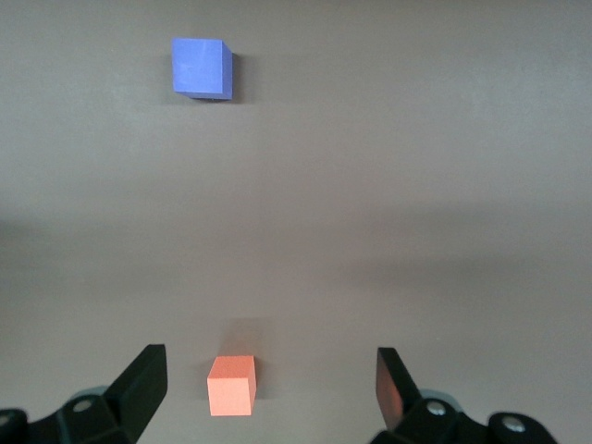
With x growing to the right, is centre_x minus the sky-blue block near (202, 60)'s x greater than zero?
A: no B: yes
B
Starting at the middle of the photo, does the path to the sky-blue block near (202, 60) head away from or towards the right border?
A: towards B: away from
B
